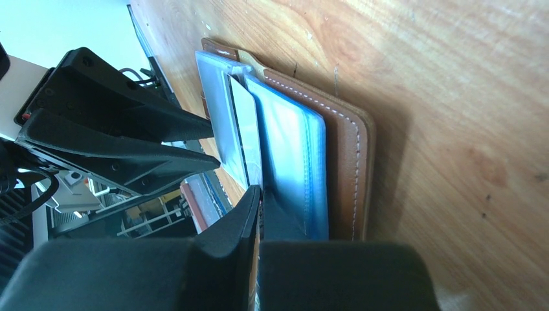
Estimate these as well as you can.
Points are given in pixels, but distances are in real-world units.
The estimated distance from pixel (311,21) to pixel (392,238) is 7.5 centimetres.
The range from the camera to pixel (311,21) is 8.9 centimetres.
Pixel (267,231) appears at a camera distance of 8.4 centimetres.
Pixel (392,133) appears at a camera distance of 7.5 centimetres.
